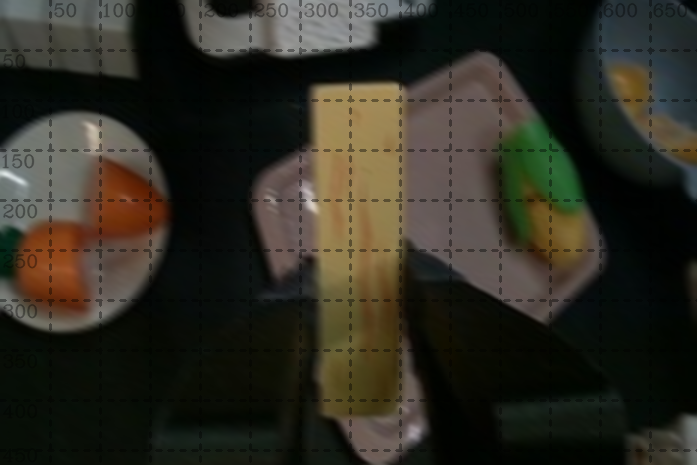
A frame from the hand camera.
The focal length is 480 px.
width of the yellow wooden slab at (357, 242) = 0.023 meters.
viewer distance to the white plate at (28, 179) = 0.285 meters.
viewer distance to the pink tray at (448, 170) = 0.367 meters.
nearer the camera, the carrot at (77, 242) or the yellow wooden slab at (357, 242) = The yellow wooden slab.
